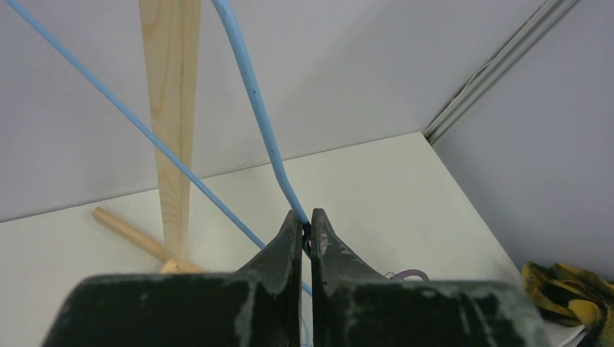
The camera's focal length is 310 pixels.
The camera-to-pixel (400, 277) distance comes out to 0.54m.
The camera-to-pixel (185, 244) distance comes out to 0.37m.
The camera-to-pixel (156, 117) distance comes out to 0.19m.
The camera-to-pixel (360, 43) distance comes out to 0.43m.
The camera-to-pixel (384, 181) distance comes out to 0.66m.
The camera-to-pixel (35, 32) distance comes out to 0.25m.
